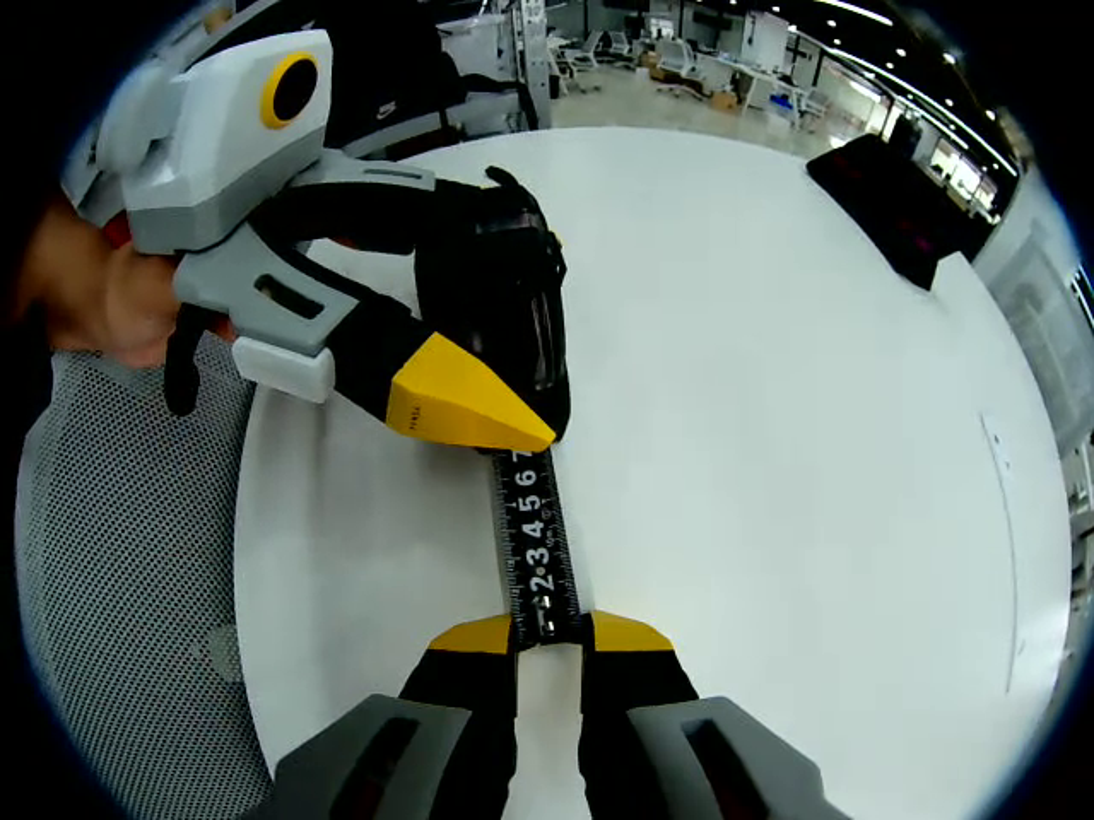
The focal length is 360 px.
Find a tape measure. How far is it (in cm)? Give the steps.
Location: (544, 610)
Opposite edges: (501, 553), (566, 542)
Apparent size = √((566 - 501)² + (553 - 542)²) = 66 px
Actual size ≈ 2.1 cm
Distance from the camera = focal length · actual size / apparent size = 360 · 2.1 / 66 = 11.5 cm
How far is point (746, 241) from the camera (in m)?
0.208
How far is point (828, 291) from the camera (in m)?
0.190
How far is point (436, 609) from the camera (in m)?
0.126
